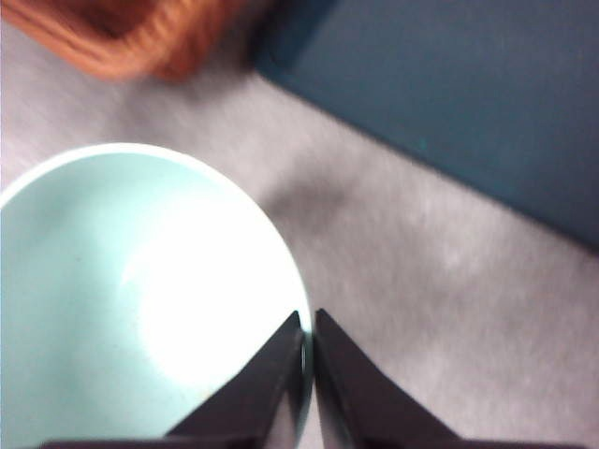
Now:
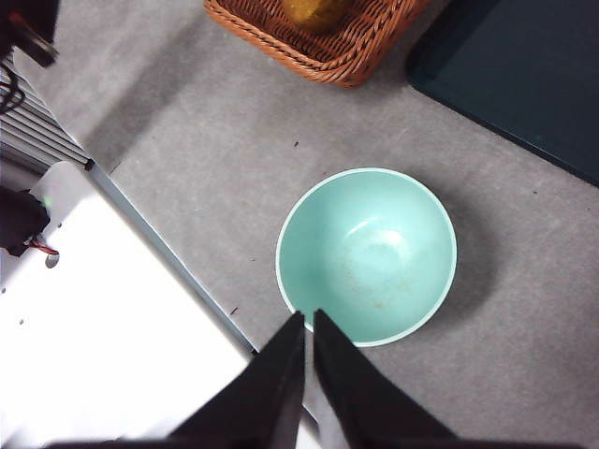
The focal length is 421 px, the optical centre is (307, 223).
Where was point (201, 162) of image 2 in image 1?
out of view
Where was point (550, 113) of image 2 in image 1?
[434, 110]
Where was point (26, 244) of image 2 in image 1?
out of view
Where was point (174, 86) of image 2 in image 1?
out of view
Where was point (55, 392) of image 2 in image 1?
out of view
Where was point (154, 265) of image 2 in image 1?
out of view
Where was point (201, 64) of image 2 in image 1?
out of view
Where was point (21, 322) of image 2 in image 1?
out of view
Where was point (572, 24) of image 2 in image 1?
out of view
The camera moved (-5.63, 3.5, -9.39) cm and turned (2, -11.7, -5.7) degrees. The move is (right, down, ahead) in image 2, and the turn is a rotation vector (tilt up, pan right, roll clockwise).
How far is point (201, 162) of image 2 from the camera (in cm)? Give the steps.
Match in image 1: out of view, so can't triangulate
Depth ≈ 41.7 cm
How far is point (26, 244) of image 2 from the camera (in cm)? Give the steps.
Match in image 1: out of view, so can't triangulate
Depth ≈ 45.2 cm
